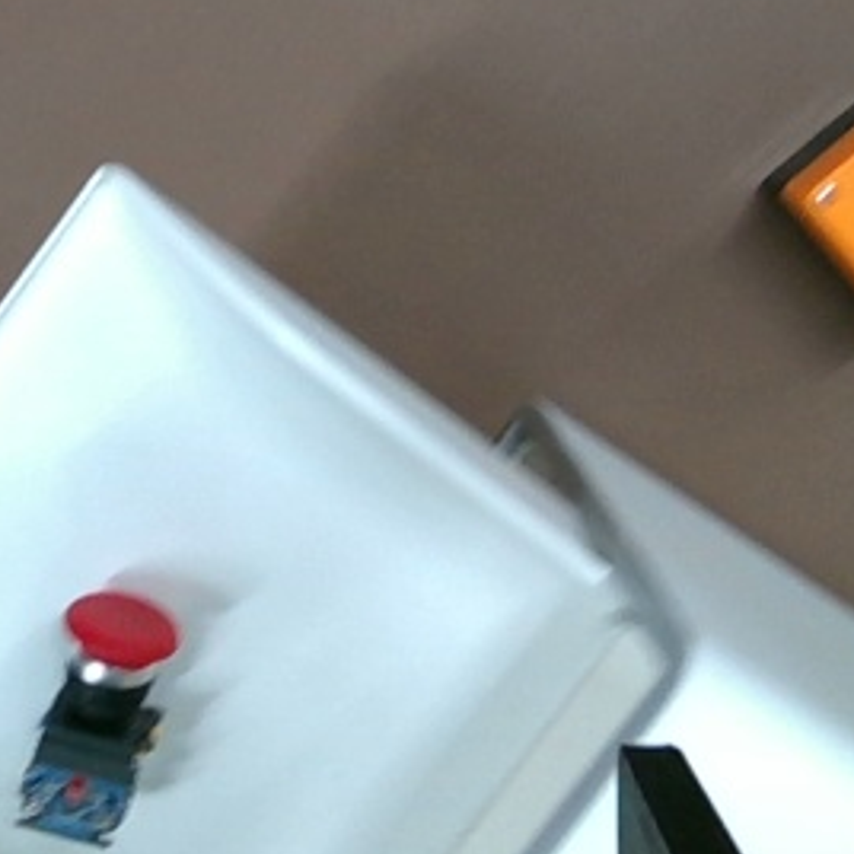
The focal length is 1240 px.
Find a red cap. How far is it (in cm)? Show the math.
Location: (119, 629)
Edges: (75, 606), (172, 655)
Size in pixels = √((172 − 75)² + (655 − 606)²) = 109 px
True size ≈ 3.6 cm
Depth = focal length × true size ÷ size in pixels = 1240 × 3.6 ÷ 109 = 41.0 cm
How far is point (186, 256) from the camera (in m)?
0.38
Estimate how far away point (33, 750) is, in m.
0.43
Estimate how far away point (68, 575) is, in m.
0.42
